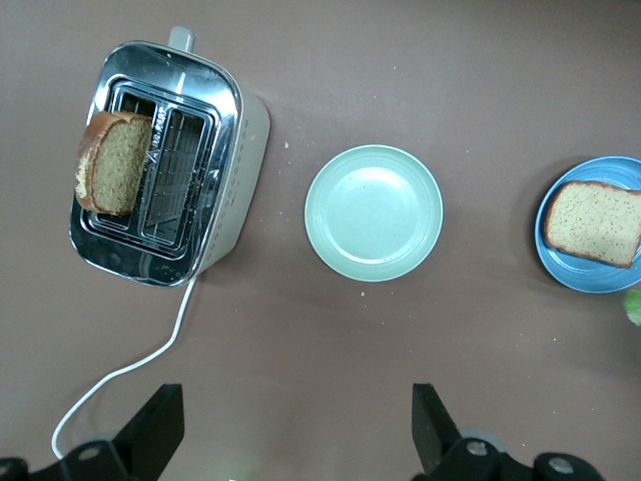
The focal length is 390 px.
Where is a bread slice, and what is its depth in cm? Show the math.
Position in the image: (116, 137)
Opposite edges: (98, 212), (122, 112)
Apparent span = sqrt((122 - 98)^2 + (212 - 112)^2) = 103 px
Physical span: about 10.1 cm
Depth = focal length * physical span / apparent span = 390 * 10.1 / 103 = 38.2 cm
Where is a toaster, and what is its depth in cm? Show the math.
Position in the image: (210, 124)
Opposite edges: (137, 281), (196, 56)
Apparent span = sqrt((196 - 137)^2 + (281 - 56)^2) = 233 px
Physical span: about 24.4 cm
Depth = focal length * physical span / apparent span = 390 * 24.4 / 233 = 40.8 cm
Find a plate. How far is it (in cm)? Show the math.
Position in the image: (375, 202)
Opposite edges: (304, 213), (442, 213)
Apparent span = 442 - 304 = 138 px
Physical span: about 19.8 cm
Depth = focal length * physical span / apparent span = 390 * 19.8 / 138 = 56.0 cm
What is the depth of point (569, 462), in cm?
9.4
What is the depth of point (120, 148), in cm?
38.5
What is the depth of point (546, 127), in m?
0.552
